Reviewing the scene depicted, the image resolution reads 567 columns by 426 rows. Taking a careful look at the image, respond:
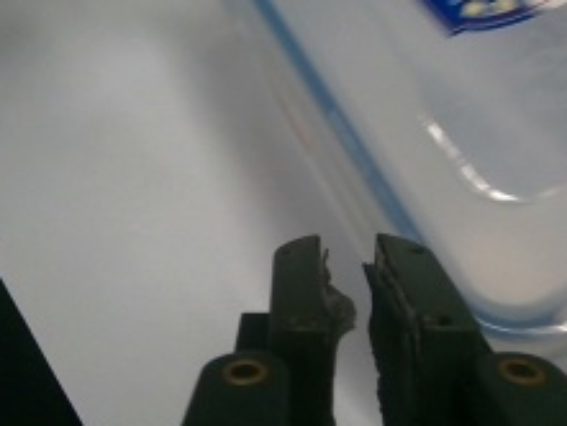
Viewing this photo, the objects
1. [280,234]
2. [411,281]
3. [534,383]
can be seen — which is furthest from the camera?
[280,234]

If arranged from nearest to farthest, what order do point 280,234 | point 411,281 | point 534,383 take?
1. point 534,383
2. point 411,281
3. point 280,234

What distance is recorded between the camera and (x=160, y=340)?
192mm

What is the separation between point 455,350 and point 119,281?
0.15 m

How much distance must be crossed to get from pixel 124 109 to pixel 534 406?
0.22 m

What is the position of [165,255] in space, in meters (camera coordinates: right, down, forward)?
(-0.043, 0.016, 0.207)

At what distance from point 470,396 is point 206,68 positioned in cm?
20.6

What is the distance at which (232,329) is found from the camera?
18.8 centimetres

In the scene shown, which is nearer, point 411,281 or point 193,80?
point 411,281

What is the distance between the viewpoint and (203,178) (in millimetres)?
221

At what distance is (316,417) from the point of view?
0.259 ft

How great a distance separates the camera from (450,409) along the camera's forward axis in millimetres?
76

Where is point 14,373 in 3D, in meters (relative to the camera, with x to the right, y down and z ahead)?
(-0.142, 0.085, 0.292)

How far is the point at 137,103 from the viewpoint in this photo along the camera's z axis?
24.7 cm

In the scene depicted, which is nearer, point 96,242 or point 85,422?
point 85,422

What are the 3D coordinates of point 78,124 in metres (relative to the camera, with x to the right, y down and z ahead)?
(-0.089, -0.038, 0.247)

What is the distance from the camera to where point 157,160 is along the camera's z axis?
230 millimetres

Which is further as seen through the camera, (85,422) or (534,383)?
(85,422)

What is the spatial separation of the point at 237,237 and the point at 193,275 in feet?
0.07

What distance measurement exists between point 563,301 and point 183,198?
13.8cm

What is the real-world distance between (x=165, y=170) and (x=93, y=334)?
0.229 ft

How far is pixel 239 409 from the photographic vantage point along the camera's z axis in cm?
6.4

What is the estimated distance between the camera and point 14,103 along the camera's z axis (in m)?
0.26
